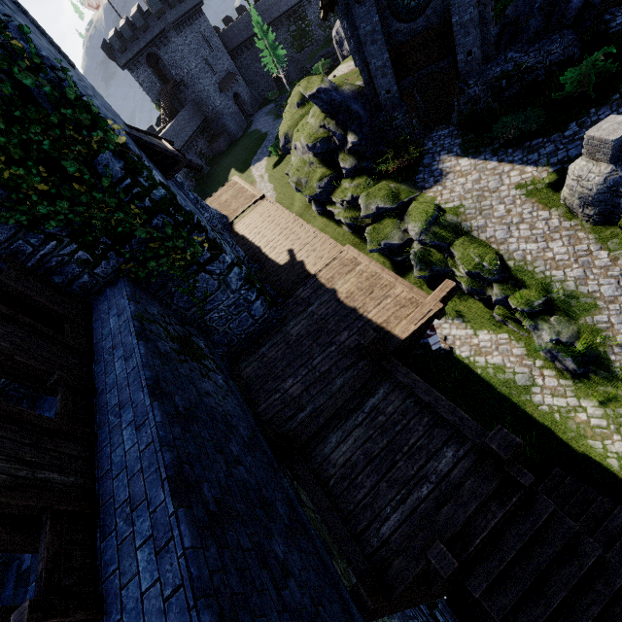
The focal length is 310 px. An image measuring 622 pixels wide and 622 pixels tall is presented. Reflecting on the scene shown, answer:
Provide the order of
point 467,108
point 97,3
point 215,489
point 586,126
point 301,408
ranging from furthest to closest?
point 97,3 → point 467,108 → point 586,126 → point 301,408 → point 215,489

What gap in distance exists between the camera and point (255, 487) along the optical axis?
430 centimetres

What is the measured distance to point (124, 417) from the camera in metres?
4.03

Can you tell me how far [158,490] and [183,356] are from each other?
130 inches

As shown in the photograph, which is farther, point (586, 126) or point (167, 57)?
point (167, 57)

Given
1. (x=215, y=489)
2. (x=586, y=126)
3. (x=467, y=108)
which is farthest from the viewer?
(x=467, y=108)

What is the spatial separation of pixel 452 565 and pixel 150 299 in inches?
295

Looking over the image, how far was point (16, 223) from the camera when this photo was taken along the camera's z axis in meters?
5.90

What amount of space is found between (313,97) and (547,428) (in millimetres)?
18850

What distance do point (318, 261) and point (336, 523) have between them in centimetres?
750

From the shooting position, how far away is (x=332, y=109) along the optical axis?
17.7m

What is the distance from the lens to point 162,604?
7.93ft

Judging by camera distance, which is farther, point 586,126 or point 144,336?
point 586,126

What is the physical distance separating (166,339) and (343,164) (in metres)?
15.7

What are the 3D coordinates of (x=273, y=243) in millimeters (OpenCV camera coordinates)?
(-1549, -2796, 12875)

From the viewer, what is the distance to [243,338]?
9797mm

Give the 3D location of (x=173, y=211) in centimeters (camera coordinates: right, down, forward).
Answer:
(-313, -227, 707)

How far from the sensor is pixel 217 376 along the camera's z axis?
680cm

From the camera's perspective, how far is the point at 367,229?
16797 millimetres

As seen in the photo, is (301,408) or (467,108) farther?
(467,108)

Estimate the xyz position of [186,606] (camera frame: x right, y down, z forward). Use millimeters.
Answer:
(-933, 2210, 2322)

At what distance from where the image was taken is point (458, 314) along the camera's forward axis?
44.3 feet

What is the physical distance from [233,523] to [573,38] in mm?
20746
